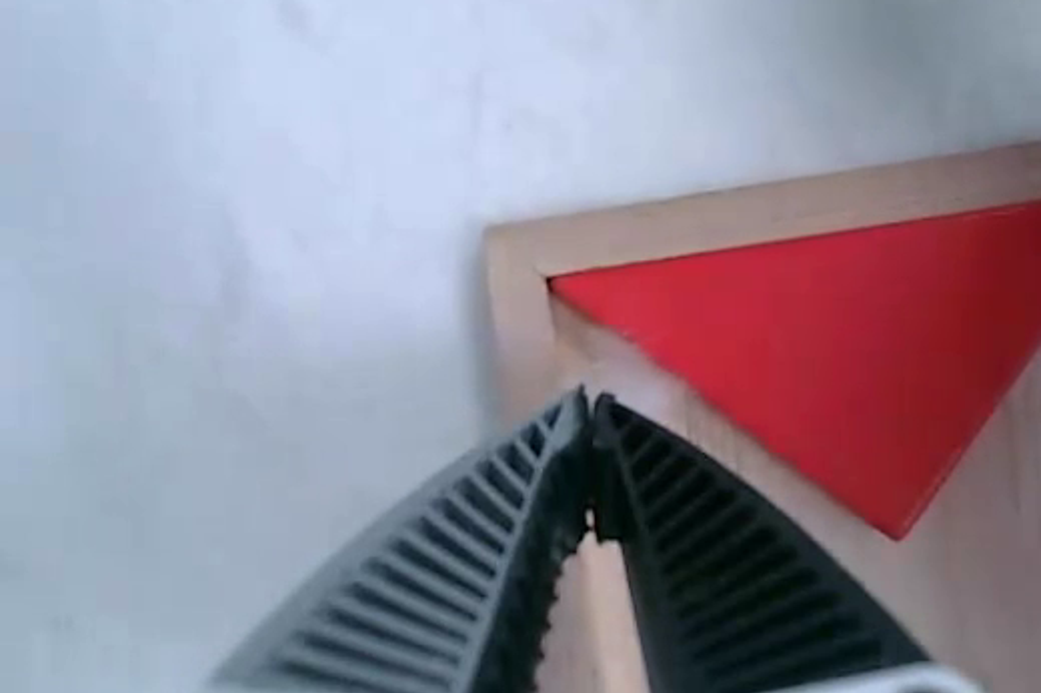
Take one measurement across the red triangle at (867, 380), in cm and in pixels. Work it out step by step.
Actual span ≈ 4.9 cm
Endpoints: (844, 231), (892, 538)
Span in the image = √((892 - 844)² + (538 - 231)²) = 311 px
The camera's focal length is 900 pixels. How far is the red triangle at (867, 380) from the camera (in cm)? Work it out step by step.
Depth = focal length × actual span / span in the image = 900 × 4.9 / 311 = 14.2 cm
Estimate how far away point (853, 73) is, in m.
0.158
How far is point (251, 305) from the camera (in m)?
0.157
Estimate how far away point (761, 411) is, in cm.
14.5
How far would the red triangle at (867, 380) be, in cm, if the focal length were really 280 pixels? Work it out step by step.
Depth = focal length × actual span / span in the image = 280 × 4.9 / 311 = 4.4 cm
